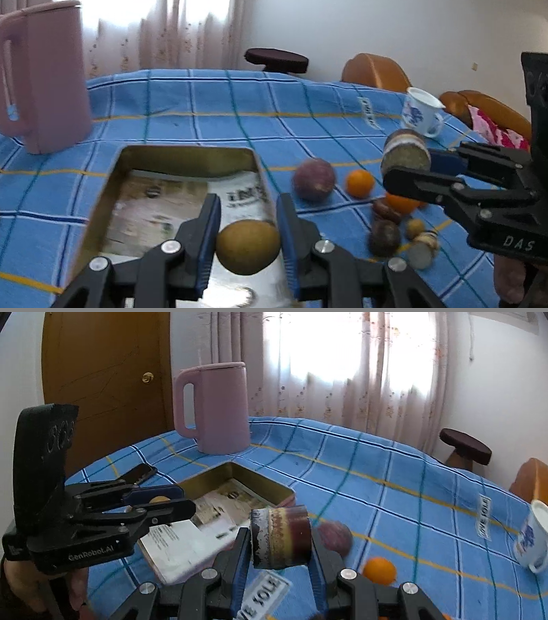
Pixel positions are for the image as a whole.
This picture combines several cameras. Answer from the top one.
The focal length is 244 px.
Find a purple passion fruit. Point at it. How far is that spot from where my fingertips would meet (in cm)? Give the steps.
Where the fingertips would meet: pixel (247, 202), depth ≈ 13.1 cm
Purple passion fruit: pixel (313, 180), depth ≈ 24.8 cm
Forward = object depth - fingertip depth = 24.8 - 13.1 = 11.7 cm
Right of the fingertips ≈ 6.9 cm
Down from the fingertips ≈ 0.8 cm
Total distance = sqrt(forward^2 + right^2 + down^2) = sqrt(11.7^2 + 6.9^2 + 0.8^2) = 13.6 cm
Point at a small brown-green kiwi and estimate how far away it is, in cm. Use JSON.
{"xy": [248, 247], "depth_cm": 9.0}
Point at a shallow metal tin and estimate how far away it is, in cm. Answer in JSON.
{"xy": [127, 162], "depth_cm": 24.7}
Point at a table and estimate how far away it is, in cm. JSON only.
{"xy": [214, 102], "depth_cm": 43.7}
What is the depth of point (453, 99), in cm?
191.1
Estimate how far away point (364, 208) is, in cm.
26.2
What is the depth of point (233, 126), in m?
0.402
